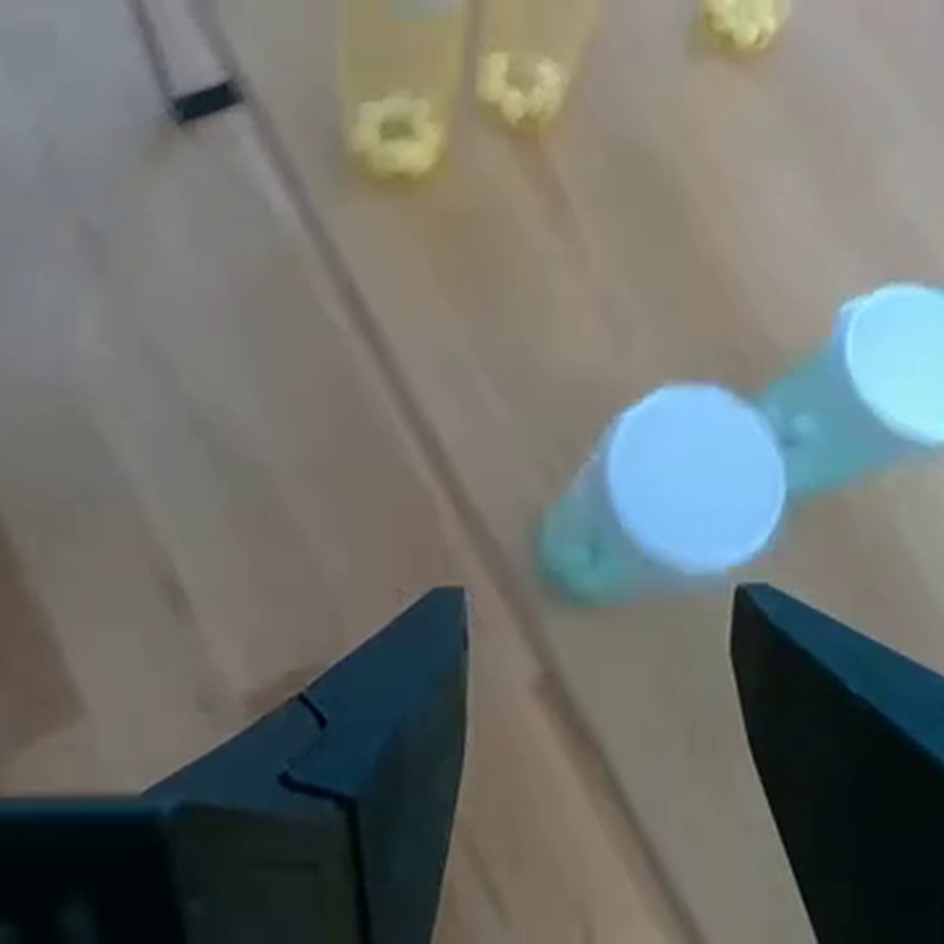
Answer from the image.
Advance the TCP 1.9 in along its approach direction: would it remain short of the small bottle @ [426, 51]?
yes

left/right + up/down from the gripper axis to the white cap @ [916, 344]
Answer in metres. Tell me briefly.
The gripper should go 0.049 m right and 0.028 m up.

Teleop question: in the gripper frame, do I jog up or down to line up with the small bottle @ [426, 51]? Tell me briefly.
It's up in the gripper's frame.

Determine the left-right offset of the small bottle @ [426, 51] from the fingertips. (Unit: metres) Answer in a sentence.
The arm's lateral step to align the jaws with the small bottle @ [426, 51] is 0.032 m left.

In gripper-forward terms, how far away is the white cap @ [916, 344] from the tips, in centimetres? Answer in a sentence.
Along where the gripper points, the separation between its tips and the white cap @ [916, 344] is 3.5 cm.

